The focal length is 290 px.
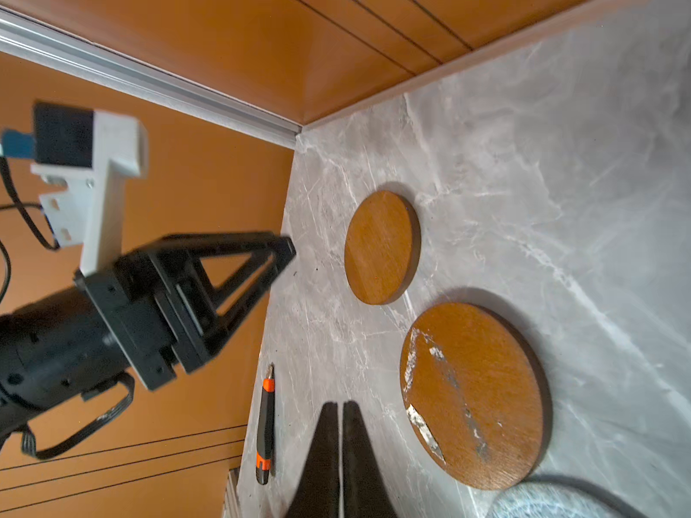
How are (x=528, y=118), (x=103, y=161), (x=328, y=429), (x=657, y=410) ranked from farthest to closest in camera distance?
(x=528, y=118)
(x=103, y=161)
(x=657, y=410)
(x=328, y=429)

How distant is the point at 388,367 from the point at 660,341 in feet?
0.614

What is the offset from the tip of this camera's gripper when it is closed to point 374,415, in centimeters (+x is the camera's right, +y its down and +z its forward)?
(2.9, 9.4, 19.1)

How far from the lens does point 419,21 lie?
0.789 ft

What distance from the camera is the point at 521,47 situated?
0.199m

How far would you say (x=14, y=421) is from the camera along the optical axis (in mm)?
149

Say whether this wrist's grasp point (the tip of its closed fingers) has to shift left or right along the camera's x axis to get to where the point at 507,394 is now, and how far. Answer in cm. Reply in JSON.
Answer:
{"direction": "right", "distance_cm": 9.8}

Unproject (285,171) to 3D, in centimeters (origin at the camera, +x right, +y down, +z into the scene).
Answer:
(-13.0, -17.7, 61.9)

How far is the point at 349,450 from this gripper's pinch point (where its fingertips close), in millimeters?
23

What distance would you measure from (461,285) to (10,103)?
64.4 centimetres

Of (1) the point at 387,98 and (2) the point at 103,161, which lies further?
(1) the point at 387,98

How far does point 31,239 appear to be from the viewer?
1.468 ft

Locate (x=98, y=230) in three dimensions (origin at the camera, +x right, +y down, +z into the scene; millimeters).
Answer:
(-127, -14, 148)

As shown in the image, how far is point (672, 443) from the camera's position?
0.414 feet

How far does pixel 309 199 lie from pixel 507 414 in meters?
0.381

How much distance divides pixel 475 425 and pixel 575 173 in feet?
0.513

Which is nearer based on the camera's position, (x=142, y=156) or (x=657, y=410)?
(x=657, y=410)

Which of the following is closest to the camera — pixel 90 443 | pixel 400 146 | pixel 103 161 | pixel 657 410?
pixel 657 410

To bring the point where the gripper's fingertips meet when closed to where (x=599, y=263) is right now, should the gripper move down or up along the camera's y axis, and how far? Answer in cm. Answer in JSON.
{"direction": "up", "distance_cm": 4.6}

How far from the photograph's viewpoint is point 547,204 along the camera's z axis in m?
0.176

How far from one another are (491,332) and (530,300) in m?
0.030

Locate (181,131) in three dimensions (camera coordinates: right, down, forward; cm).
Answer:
(-29.5, -21.5, 51.6)

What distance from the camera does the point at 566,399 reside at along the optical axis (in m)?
0.158

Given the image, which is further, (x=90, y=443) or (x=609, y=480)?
(x=90, y=443)

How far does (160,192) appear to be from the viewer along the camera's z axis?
1.696 ft

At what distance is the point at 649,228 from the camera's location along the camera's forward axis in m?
0.138

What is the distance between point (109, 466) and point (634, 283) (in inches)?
31.74
